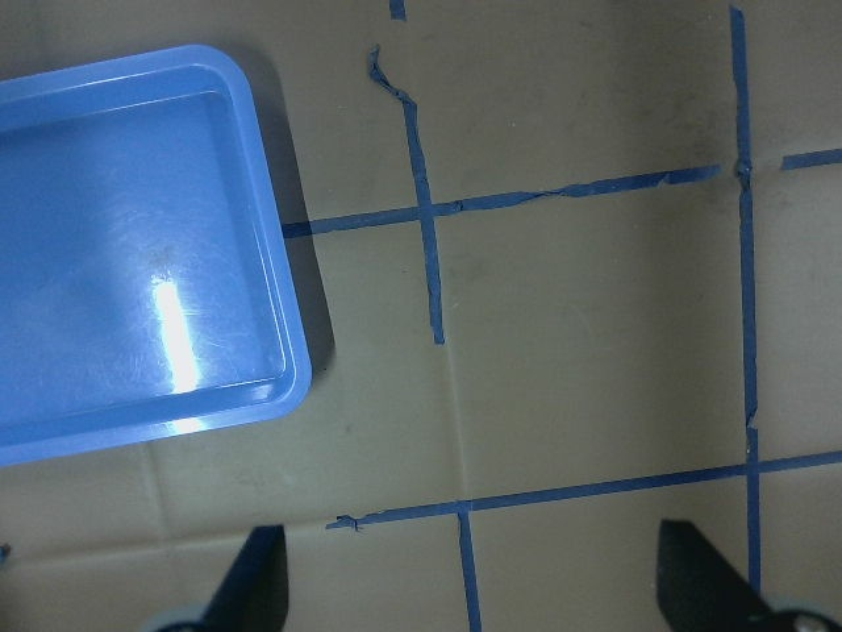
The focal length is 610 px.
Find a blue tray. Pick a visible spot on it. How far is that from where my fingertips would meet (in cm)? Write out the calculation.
Where the fingertips would meet: pixel (468, 536), depth ~ 16.0 cm
Blue tray: pixel (150, 321), depth ~ 46.7 cm
Ahead = object depth - fingertip depth = 46.7 - 16.0 = 30.7 cm
Right of the fingertips ~ -22.0 cm
Down from the fingertips ~ -5.3 cm
Distance = sqrt(ahead**2 + right**2 + down**2) = sqrt(30.7**2 + (-22.0)**2 + (-5.3)**2) = 38.1 cm
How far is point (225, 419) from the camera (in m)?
0.450
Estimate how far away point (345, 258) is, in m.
0.459
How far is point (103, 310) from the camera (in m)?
0.466
